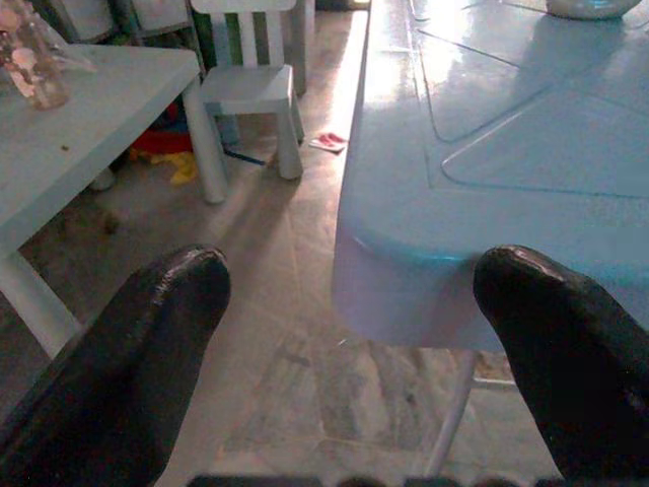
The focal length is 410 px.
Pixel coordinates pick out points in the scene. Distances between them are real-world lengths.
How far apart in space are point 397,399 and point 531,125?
785 mm

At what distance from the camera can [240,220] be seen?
3.982 ft

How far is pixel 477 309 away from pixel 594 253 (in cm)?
3.3

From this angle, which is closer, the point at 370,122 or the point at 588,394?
the point at 588,394

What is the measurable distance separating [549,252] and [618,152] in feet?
0.230

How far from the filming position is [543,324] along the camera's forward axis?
0.078 meters

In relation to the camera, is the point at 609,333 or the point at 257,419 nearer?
the point at 609,333

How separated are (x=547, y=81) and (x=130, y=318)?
206 mm

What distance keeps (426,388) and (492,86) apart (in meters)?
0.786

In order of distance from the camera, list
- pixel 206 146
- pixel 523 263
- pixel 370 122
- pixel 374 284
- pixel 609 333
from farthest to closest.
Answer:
pixel 206 146 → pixel 370 122 → pixel 374 284 → pixel 523 263 → pixel 609 333

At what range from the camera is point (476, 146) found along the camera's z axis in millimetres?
148

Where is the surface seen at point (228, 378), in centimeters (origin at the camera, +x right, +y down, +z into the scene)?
(-21.0, 28.7, 88.4)

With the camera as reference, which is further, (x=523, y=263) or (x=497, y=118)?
(x=497, y=118)

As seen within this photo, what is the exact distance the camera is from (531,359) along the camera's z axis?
0.082m

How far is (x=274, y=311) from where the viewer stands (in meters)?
0.996

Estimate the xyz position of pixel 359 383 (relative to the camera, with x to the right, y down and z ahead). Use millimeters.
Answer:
(69, 293, 877)

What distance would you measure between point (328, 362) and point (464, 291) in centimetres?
83.4

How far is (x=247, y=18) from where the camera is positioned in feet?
4.224

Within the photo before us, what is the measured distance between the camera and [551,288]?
77 mm

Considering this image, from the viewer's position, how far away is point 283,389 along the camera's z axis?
0.870 meters

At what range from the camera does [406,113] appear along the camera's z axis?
0.550ft

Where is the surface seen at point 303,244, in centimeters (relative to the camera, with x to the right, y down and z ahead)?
(-6.4, -0.1, 115.1)

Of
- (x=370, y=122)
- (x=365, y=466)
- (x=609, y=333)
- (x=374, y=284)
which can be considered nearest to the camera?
(x=609, y=333)
